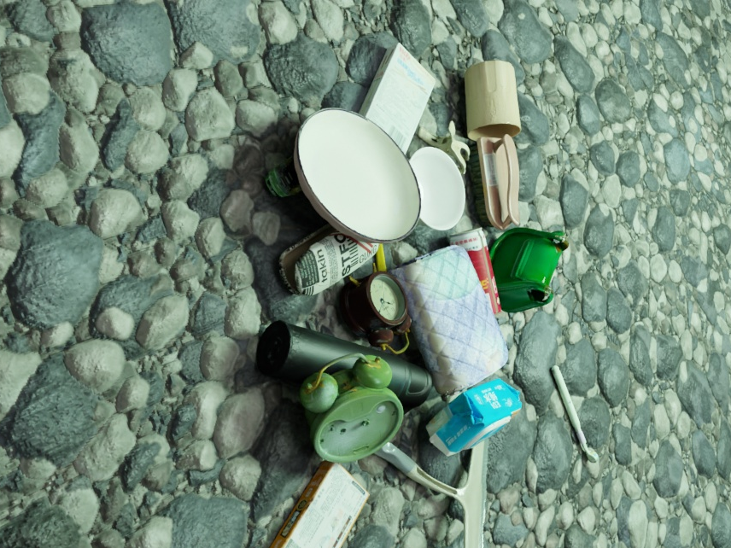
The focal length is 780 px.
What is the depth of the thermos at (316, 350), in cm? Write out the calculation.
Opposite edges: (258, 344), (434, 395)
True size parallel to the image plane ≈ 23.2 cm
Size in the image = √((434 - 258)² + (395 - 344)²) = 183 px
Distance from the camera = focal length × true size / size in the image = 780 × 23.2 / 183 = 98.9 cm
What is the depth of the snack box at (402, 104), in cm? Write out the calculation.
Opposite edges: (398, 43), (406, 152)
True size parallel to the image plane ≈ 15.8 cm
Size in the image = √((406 - 398)² + (152 - 43)²) = 109 px
Distance from the camera = focal length × true size / size in the image = 780 × 15.8 / 109 = 113.1 cm
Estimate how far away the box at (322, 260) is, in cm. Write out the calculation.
Opposite edges: (292, 292), (373, 243)
True size parallel to the image plane ≈ 12.3 cm
Size in the image = √((373 - 292)² + (292 - 243)²) = 95 px
Distance from the camera = focal length × true size / size in the image = 780 × 12.3 / 95 = 101.0 cm
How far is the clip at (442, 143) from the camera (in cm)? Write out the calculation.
Opposite edges: (419, 125), (467, 167)
True size parallel to the image plane ≈ 9.6 cm
Size in the image = √((467 - 419)² + (167 - 125)²) = 64 px
Distance from the camera = focal length × true size / size in the image = 780 × 9.6 / 64 = 117.0 cm
